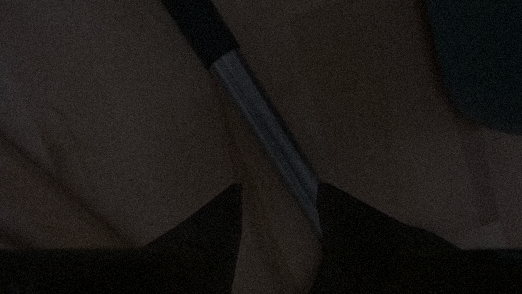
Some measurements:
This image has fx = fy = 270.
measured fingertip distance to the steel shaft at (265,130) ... 3.5 cm.
